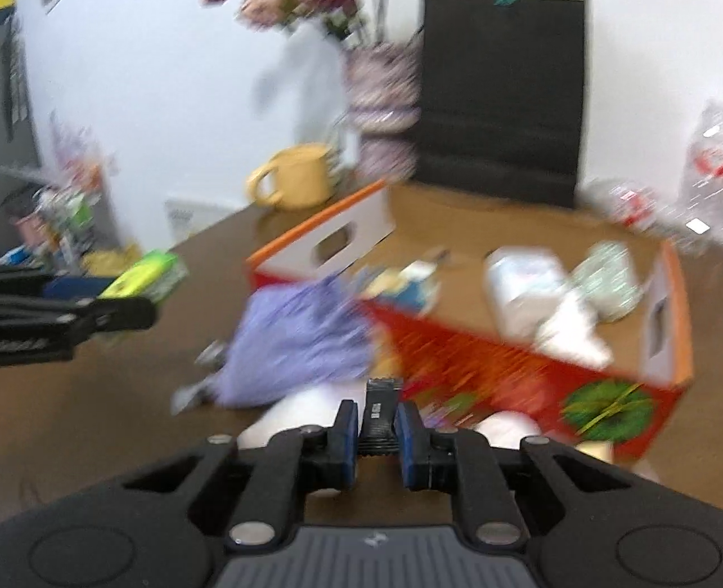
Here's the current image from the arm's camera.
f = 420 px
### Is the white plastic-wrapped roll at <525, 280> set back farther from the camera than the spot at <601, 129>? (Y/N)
N

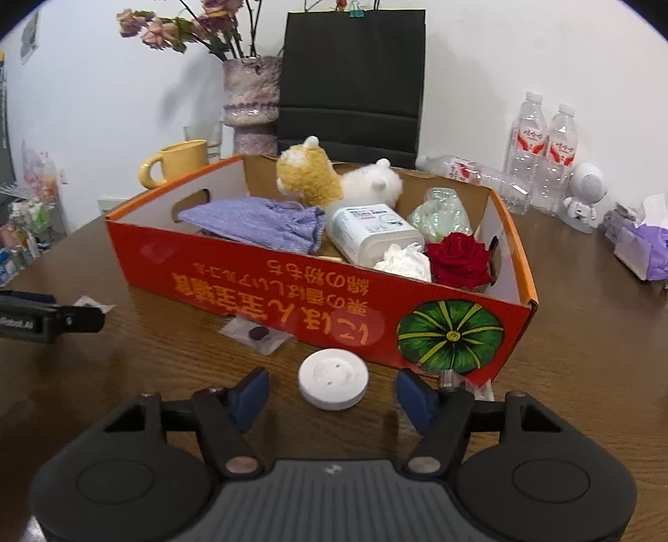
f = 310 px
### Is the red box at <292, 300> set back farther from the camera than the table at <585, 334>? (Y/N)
N

